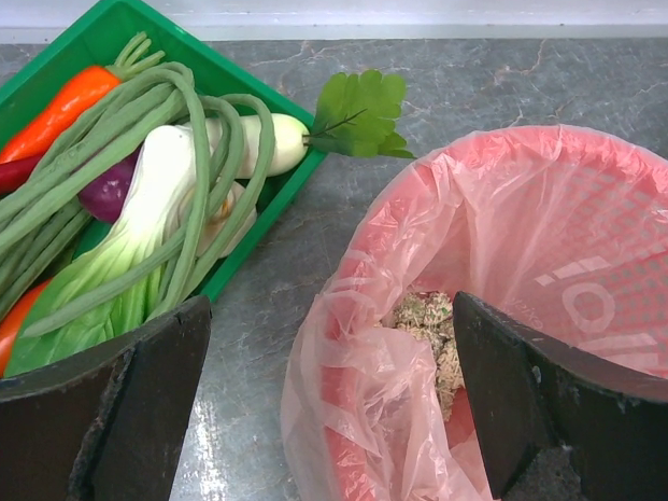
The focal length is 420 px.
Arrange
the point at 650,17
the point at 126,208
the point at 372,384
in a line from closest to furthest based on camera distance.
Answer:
the point at 372,384 → the point at 126,208 → the point at 650,17

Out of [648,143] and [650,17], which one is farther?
[650,17]

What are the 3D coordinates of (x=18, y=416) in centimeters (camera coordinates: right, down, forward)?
(-4.5, 2.3, 5.9)

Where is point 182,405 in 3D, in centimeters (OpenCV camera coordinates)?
(-4.4, 4.5, 12.2)

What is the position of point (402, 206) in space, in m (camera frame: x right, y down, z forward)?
(0.031, -0.020, 0.193)

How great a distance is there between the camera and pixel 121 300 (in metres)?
0.297

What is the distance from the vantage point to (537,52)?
52.3cm

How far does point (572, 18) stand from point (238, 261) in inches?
21.25

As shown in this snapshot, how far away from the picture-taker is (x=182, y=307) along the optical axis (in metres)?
0.129

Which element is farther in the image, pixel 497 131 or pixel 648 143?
pixel 648 143

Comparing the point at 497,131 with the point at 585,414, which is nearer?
the point at 585,414

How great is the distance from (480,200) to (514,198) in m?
0.029

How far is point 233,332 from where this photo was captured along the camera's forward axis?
38.1 cm

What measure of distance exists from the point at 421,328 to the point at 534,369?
31.0 centimetres

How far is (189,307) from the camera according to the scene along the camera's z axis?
0.428 feet

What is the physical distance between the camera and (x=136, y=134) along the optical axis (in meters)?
0.307

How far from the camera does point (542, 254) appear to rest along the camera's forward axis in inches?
11.55

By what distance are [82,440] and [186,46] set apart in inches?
15.28

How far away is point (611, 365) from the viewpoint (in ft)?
0.281

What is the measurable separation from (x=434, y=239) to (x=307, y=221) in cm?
18.7

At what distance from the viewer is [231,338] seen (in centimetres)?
37.9

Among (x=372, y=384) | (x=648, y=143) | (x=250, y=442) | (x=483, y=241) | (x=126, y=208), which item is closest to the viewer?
(x=372, y=384)

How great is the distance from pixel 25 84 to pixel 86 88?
44mm
